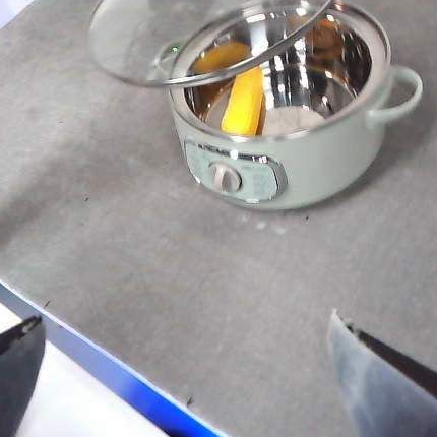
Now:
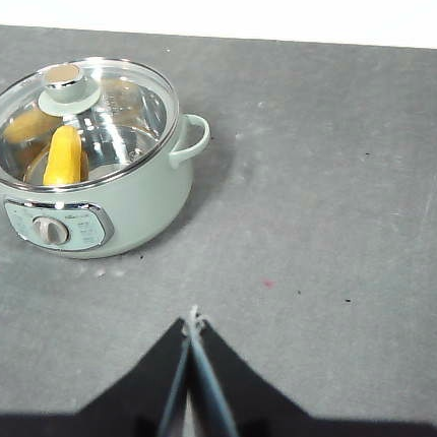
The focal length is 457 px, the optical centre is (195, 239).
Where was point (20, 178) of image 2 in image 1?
[200, 116]
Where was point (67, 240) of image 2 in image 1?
[238, 189]
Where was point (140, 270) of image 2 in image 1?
[304, 231]
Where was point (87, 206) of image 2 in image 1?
[265, 159]
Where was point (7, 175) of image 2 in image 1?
[190, 112]
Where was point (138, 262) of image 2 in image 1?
[302, 222]
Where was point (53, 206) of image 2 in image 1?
[228, 153]
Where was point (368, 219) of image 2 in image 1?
out of view
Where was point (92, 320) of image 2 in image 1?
[248, 272]
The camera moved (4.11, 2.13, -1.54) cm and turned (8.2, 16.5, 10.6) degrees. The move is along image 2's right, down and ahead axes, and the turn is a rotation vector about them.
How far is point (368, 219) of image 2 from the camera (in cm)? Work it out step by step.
In image 1: out of view, so can't triangulate
Depth by eye ~ 56.9 cm
